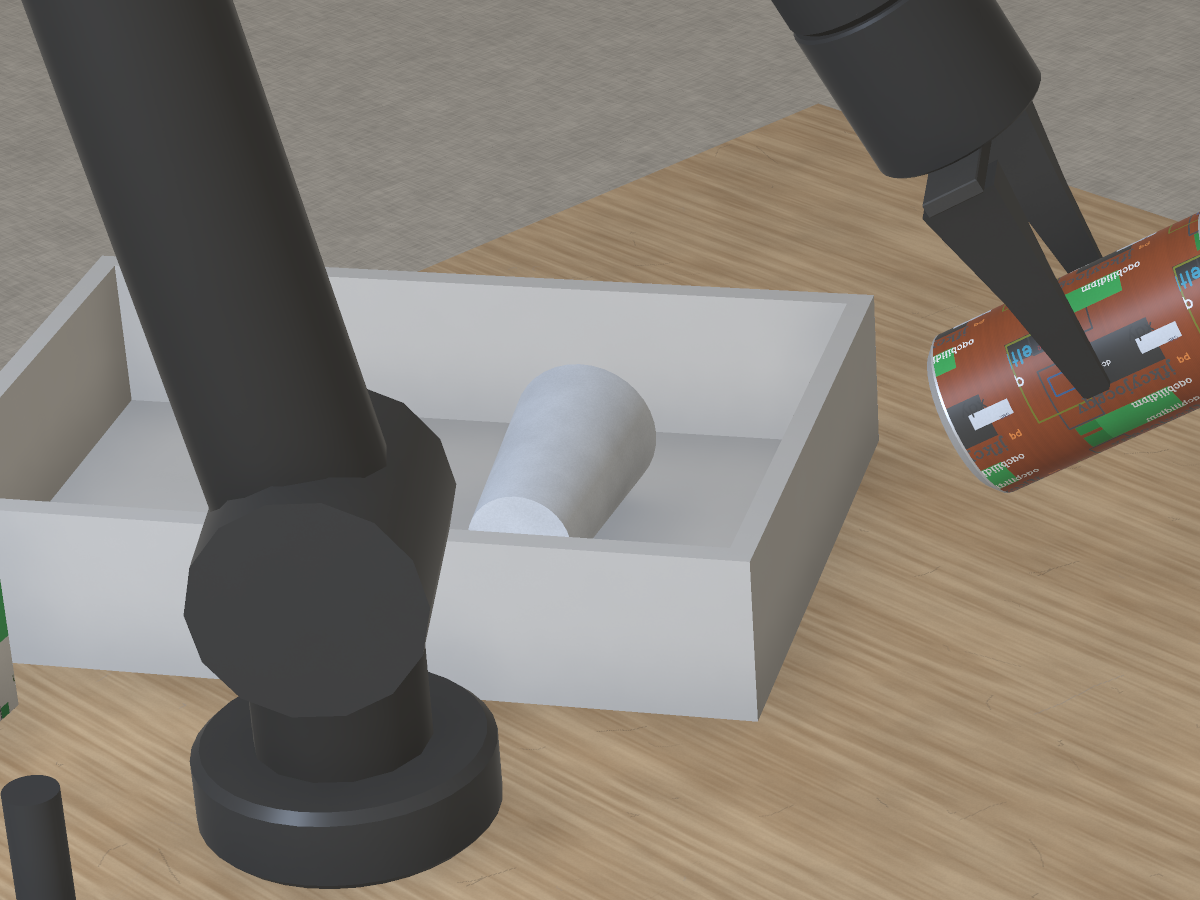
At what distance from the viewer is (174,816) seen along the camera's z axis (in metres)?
1.621

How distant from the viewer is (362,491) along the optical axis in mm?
1516

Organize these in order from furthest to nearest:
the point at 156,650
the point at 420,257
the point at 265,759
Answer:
the point at 420,257 > the point at 156,650 > the point at 265,759

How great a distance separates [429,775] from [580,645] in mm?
121

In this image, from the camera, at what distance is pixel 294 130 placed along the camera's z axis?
184.15 inches

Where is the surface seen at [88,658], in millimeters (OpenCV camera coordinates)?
(-220, 90, 1732)

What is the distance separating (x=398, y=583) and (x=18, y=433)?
37.8cm

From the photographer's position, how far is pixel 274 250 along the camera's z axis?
4.862 feet

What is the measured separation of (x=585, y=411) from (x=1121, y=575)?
0.809ft

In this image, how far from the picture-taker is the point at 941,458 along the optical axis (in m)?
1.862

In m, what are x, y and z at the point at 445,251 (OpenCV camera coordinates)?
(-0.167, -0.214, 4.338)

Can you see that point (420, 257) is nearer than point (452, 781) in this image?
No

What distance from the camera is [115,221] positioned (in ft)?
4.848

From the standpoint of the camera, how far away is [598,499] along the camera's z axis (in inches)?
69.16

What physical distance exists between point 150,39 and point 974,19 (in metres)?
0.294

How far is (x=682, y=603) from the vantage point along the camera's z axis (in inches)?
64.69

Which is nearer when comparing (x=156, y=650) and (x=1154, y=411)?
(x=1154, y=411)

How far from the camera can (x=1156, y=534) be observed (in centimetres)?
178.3

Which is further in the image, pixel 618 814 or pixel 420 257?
pixel 420 257

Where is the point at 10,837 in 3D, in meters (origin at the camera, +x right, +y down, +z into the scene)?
(-0.224, 0.147, 1.528)

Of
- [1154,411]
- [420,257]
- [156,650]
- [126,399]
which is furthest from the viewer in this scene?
[420,257]

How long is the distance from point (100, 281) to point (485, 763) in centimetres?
43.7

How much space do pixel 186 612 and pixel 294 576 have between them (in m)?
0.045
